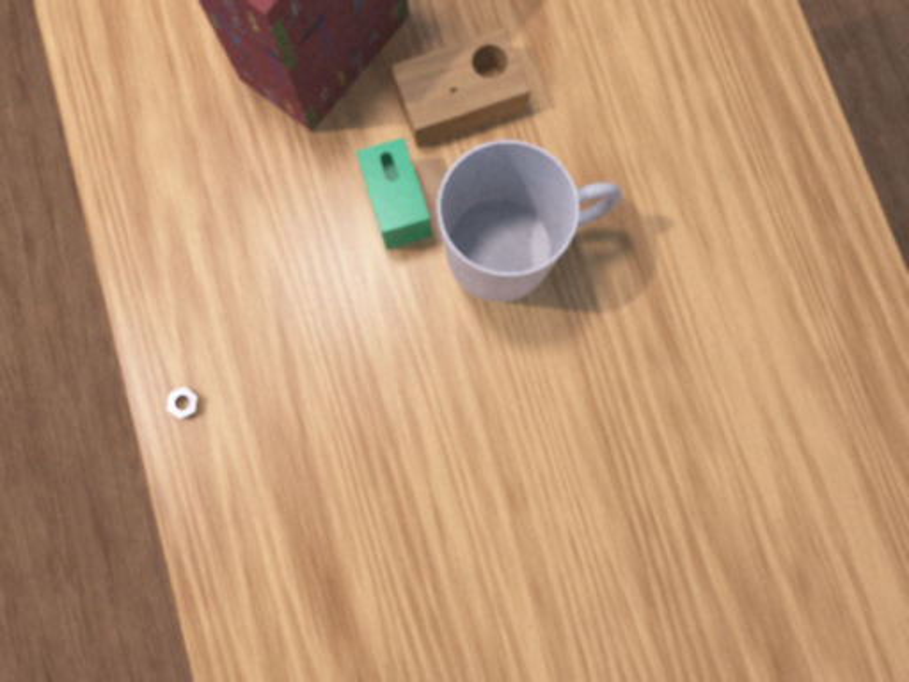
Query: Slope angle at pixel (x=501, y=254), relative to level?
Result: 0°
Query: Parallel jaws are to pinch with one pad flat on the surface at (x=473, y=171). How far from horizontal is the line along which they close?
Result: 3°
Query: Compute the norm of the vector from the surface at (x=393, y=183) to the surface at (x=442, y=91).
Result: 0.085 m
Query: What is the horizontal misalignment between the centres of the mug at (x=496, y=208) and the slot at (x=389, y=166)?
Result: 0.095 m
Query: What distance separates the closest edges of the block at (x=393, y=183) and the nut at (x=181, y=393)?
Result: 0.176 m
